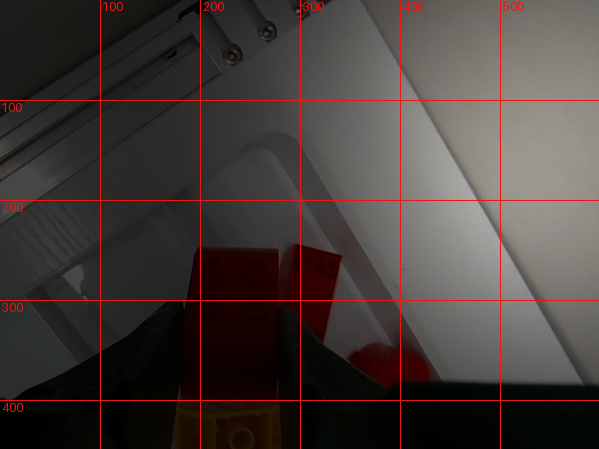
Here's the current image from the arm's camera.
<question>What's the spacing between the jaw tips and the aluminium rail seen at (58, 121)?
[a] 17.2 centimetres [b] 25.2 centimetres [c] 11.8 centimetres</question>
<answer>[a]</answer>
